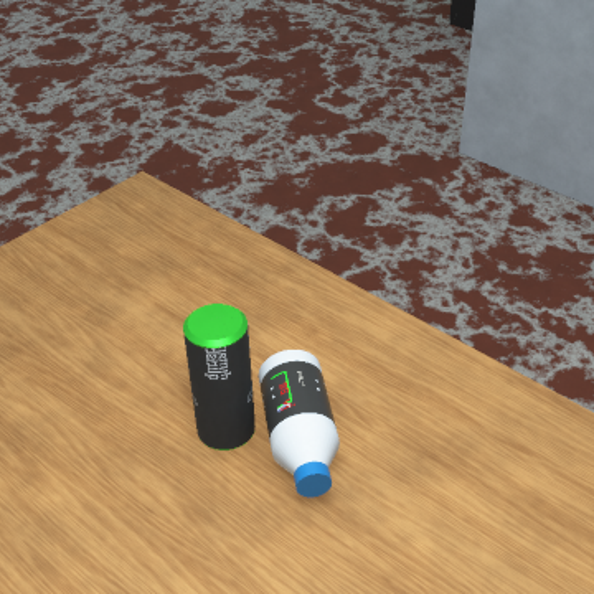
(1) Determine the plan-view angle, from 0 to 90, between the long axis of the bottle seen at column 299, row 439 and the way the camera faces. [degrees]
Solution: 8
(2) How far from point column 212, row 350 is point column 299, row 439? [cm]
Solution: 10.6
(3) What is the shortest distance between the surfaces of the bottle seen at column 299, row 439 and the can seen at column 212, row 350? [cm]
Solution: 0.8
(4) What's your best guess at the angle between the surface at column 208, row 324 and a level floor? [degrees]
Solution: 0
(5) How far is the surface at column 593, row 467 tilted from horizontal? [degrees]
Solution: 0
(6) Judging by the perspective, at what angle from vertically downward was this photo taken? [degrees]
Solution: 50
